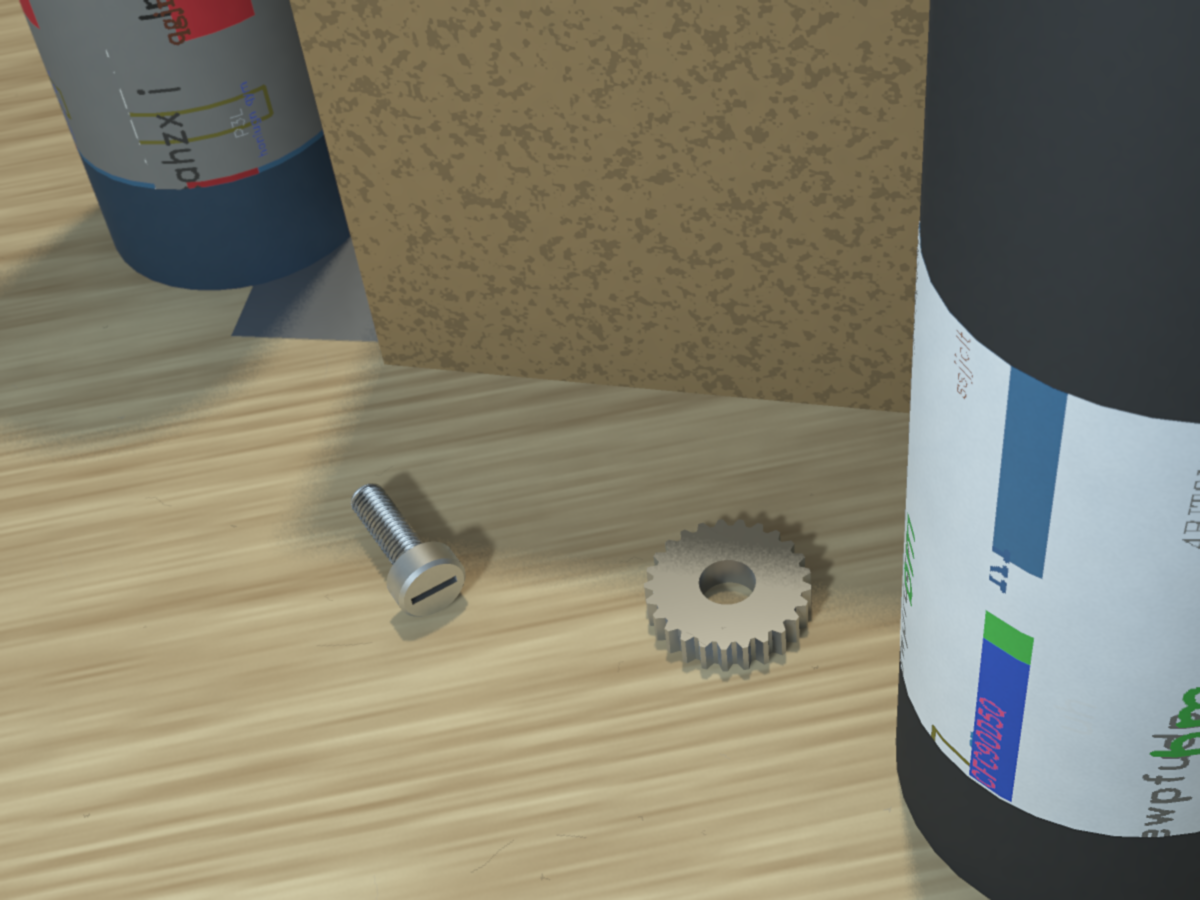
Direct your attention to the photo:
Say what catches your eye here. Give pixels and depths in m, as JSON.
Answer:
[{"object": "bolt", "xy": [413, 561], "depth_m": 0.431}]

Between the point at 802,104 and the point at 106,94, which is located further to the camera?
the point at 106,94

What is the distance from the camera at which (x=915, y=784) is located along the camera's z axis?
37.8 cm

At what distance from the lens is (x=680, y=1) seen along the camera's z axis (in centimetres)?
39.6

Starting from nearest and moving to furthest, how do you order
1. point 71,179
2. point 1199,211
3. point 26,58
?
point 1199,211
point 71,179
point 26,58

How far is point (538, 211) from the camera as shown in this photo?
45.2 cm

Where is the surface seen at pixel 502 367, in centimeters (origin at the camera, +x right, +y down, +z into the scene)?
(-2.8, -2.4, 49.9)

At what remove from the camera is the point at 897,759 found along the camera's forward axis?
39.4 cm

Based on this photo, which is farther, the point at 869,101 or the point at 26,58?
the point at 26,58

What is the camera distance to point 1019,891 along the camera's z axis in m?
0.364

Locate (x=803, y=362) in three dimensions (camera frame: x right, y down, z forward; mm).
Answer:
(55, -24, 470)

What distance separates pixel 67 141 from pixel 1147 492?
449mm

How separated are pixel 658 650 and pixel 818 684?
1.59 inches

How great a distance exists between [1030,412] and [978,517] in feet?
0.106

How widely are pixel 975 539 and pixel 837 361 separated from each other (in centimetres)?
17.1

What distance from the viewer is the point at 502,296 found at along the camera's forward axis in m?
0.478

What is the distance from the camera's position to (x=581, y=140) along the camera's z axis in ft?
1.417

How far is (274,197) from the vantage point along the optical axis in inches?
20.52
